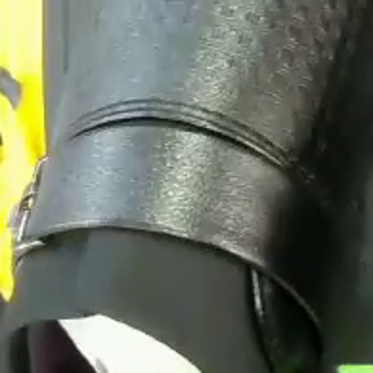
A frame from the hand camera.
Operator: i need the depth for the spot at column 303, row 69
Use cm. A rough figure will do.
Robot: 14cm
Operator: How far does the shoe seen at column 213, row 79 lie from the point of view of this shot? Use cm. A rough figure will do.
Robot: 14cm
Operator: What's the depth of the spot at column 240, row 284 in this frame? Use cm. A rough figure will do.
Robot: 13cm
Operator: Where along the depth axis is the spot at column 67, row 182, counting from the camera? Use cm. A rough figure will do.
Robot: 14cm
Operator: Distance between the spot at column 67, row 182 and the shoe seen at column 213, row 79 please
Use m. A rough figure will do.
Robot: 0.04m
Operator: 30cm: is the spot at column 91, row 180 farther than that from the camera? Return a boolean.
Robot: false
